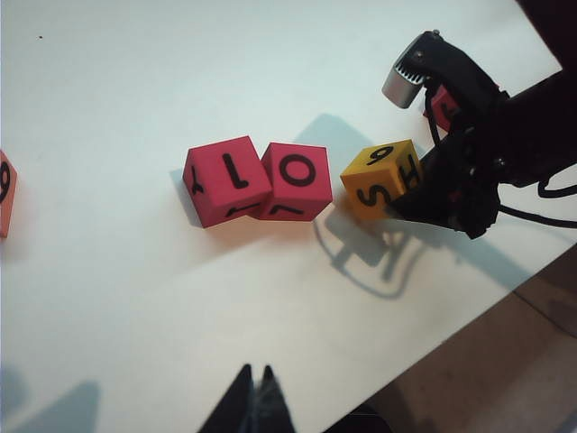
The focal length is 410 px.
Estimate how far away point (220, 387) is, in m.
0.30
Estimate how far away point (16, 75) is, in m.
0.34
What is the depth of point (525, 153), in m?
0.27
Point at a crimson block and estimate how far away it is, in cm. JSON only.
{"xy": [9, 175], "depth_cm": 29.0}
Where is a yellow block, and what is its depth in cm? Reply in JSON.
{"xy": [383, 171], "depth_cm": 32.6}
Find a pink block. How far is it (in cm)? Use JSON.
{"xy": [225, 178], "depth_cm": 29.7}
